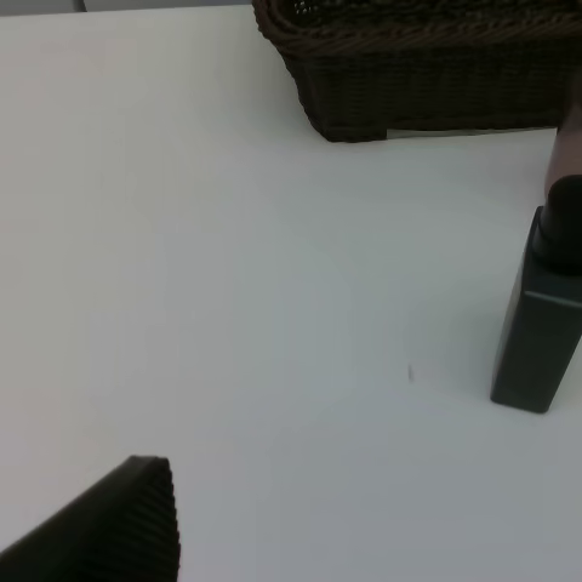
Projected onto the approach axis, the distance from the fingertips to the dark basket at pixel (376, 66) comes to 39 cm.
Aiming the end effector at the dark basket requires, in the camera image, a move up.
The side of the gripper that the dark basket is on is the left.
